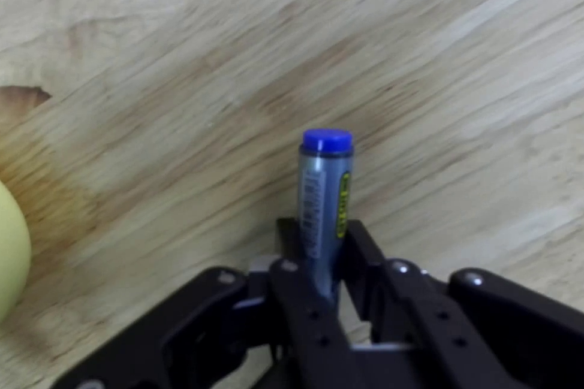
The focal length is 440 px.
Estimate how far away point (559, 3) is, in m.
0.16
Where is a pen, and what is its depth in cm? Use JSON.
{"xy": [322, 190], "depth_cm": 14.9}
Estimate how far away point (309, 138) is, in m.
0.15
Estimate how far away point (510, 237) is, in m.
0.19
